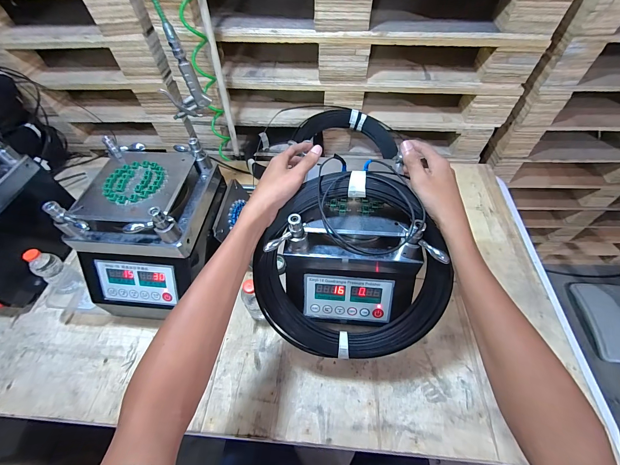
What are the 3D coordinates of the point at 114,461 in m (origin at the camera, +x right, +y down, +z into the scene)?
(-0.172, 0.201, 0.242)

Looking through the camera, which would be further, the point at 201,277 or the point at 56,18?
the point at 56,18

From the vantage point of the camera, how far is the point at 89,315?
63.6cm

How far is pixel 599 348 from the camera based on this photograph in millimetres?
1273

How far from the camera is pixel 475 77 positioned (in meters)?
0.77

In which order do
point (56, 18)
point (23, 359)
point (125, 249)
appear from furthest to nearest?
point (56, 18), point (23, 359), point (125, 249)

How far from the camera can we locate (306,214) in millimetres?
426

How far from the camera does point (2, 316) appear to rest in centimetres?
64.4

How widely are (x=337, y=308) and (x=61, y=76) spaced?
114.9 centimetres

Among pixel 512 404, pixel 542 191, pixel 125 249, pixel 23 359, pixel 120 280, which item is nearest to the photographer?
pixel 512 404

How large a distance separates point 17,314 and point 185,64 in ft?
2.28

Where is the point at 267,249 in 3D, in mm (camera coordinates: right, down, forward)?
(-63, 26, 406)

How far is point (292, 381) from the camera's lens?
1.791 ft

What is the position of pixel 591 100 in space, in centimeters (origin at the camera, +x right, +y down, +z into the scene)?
(87.6, -41.0, 85.6)

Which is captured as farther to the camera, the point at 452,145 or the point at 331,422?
the point at 452,145

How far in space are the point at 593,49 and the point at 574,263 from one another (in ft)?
4.16

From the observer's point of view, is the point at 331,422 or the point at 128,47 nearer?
the point at 331,422

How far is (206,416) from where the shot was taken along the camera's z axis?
1.697 feet

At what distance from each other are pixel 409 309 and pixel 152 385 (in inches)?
14.84

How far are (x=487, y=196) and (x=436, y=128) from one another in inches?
10.73

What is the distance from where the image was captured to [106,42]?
2.597ft

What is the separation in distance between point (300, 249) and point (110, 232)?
0.34 meters

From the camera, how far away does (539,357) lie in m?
0.28
